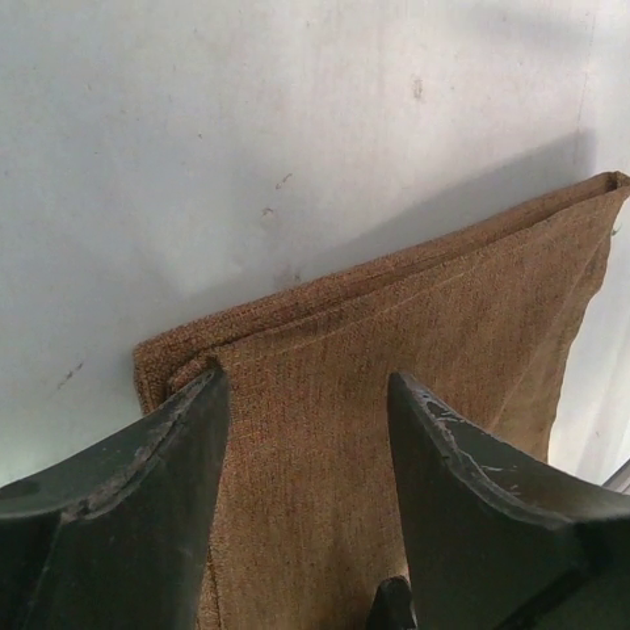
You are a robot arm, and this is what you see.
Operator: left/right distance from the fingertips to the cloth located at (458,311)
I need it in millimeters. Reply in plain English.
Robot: The left/right gap between the gripper fingers and the cloth located at (458,311) measures 57 mm right.
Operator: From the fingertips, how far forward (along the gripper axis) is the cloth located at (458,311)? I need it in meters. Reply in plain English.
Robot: In the gripper's forward direction, the gap from the tips to the cloth located at (458,311) measures 0.049 m.
